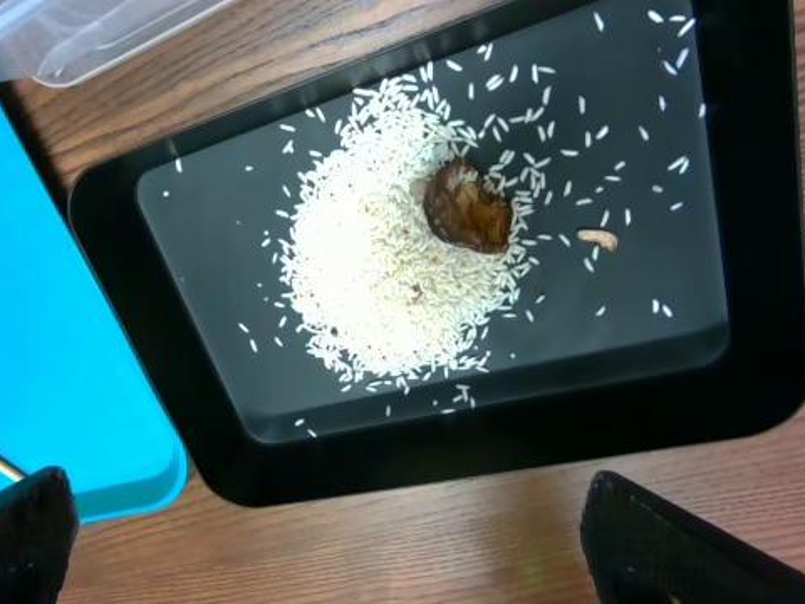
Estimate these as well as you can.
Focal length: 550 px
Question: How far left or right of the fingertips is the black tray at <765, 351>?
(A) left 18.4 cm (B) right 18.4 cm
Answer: (B)

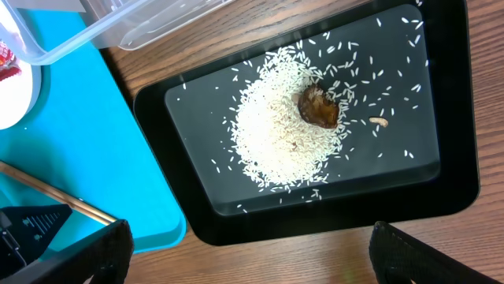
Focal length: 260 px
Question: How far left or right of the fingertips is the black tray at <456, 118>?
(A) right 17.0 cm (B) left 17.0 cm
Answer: (A)

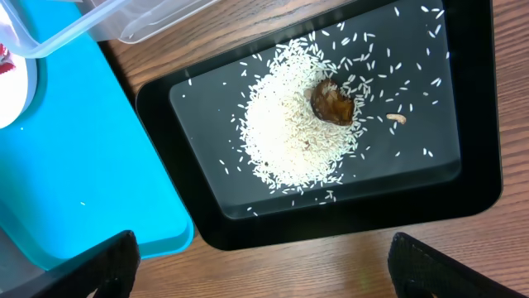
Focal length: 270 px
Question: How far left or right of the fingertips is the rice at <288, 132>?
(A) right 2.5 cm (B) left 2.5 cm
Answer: (A)

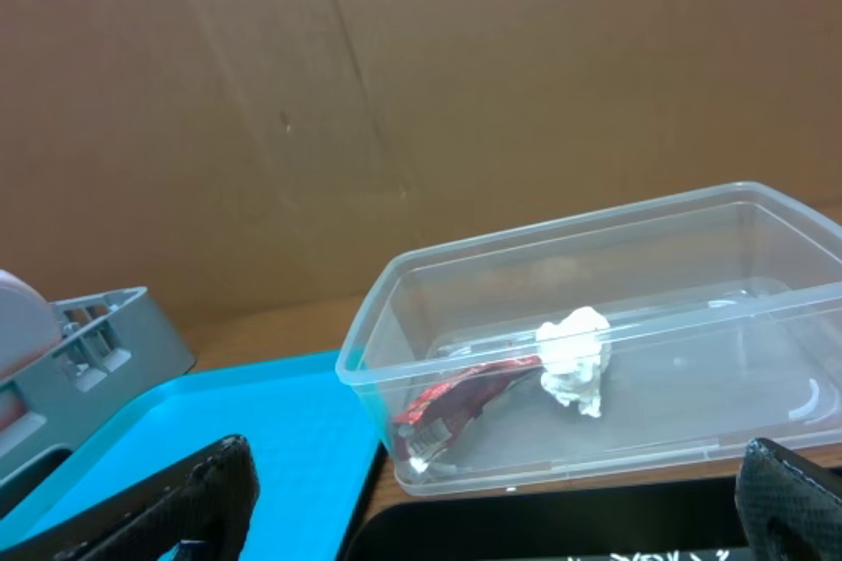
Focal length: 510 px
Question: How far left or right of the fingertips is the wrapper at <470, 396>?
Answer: left 1.5 cm

